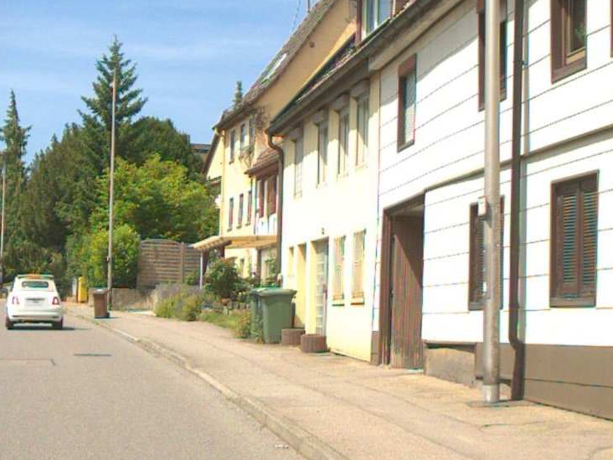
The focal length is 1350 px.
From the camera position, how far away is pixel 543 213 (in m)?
14.9

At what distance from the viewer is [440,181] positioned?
18580 millimetres

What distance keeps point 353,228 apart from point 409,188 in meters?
3.74

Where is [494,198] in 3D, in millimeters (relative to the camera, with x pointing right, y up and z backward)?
(2000, 308, -14911)

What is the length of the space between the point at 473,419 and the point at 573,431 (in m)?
1.20

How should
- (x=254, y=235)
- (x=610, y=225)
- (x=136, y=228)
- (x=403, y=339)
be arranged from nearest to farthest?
(x=610, y=225)
(x=403, y=339)
(x=254, y=235)
(x=136, y=228)

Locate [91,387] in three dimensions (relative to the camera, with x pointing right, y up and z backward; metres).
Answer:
(-2.91, -2.04, -18.17)

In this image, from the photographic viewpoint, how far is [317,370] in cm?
2005

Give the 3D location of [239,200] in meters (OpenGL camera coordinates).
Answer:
(-2.52, 1.05, -50.80)

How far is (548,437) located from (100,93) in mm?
61444

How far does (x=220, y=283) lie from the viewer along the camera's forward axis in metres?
40.2

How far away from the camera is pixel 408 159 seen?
20558 millimetres

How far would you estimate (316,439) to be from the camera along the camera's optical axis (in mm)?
11811

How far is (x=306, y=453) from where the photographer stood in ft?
39.1

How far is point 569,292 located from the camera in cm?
1418

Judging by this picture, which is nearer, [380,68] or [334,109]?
[380,68]

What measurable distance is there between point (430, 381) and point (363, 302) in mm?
5994

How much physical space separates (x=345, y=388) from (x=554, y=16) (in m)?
5.03

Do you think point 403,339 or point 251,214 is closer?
point 403,339

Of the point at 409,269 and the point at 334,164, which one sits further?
the point at 334,164

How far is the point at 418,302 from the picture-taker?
2174 centimetres

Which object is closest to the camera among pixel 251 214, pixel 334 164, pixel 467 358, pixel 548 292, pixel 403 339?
pixel 548 292

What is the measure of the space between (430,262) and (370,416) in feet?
17.7
